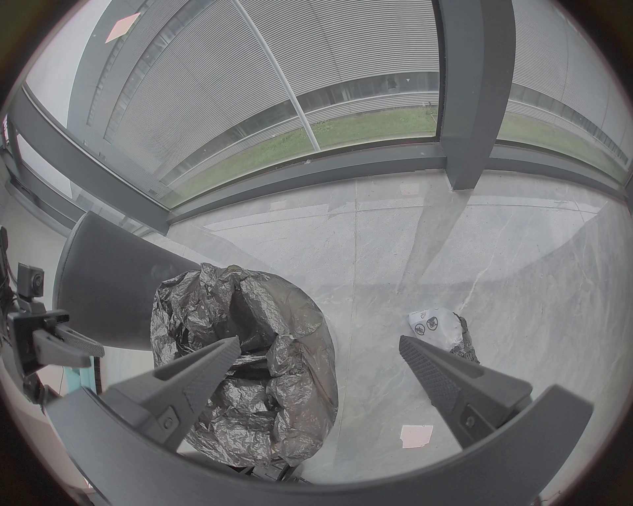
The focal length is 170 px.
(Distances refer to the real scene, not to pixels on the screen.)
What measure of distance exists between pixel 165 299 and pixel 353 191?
481 millimetres

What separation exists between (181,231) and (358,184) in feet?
3.030

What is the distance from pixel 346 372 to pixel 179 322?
31.3cm

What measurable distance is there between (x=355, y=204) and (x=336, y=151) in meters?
0.188

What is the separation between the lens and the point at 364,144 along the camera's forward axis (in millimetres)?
436

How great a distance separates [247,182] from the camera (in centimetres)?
59.2

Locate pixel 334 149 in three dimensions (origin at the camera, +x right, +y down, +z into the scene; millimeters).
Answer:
(55, -316, 470)

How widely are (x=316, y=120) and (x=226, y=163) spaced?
1.243 ft

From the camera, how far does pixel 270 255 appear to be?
0.480 metres

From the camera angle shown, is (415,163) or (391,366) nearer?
(391,366)

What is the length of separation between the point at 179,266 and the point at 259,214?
0.993 ft

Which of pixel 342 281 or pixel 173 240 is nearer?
pixel 342 281

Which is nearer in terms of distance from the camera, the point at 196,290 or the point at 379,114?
the point at 196,290

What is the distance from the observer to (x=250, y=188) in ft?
1.862

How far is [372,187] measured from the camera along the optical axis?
1.434 ft

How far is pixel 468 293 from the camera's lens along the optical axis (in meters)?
0.267

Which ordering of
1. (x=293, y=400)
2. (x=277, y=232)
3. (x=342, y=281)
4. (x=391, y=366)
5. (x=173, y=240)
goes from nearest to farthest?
(x=293, y=400)
(x=391, y=366)
(x=342, y=281)
(x=277, y=232)
(x=173, y=240)

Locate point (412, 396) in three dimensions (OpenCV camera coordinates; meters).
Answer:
(0.185, 0.275, 0.241)

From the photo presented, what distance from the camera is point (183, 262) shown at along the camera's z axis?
1.432 ft

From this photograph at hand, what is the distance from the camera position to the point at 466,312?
0.258m

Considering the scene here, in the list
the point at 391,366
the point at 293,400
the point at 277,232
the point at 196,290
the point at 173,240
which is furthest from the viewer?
the point at 173,240

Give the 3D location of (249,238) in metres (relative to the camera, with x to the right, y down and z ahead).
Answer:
(-0.219, -0.047, 0.539)

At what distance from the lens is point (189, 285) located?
19.3 cm
